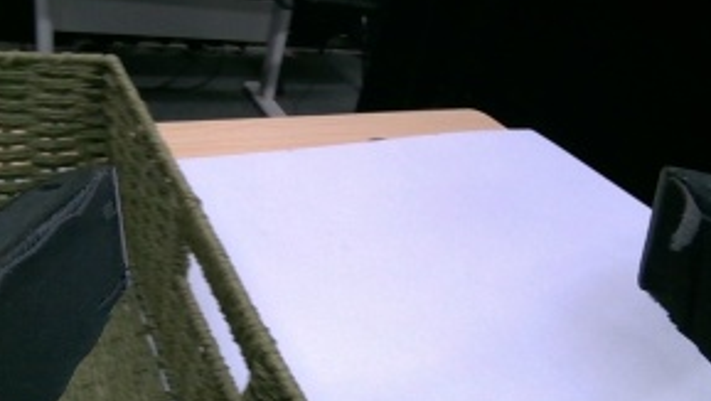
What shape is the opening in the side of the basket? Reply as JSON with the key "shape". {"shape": "elongated slot"}
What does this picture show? It shows a close view of a tabletop with a greenish-brown woven basket on the left, a plain white sheet or board covering much of the table, and two dark gripper fingers at the sides.
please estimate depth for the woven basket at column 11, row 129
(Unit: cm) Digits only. 31.9
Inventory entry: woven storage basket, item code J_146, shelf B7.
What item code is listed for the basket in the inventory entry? The item code listed for the basket is J_146.
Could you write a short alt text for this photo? A woven basket stands beside a blank white surface on a wooden table, with dark gripper fingers at both edges.
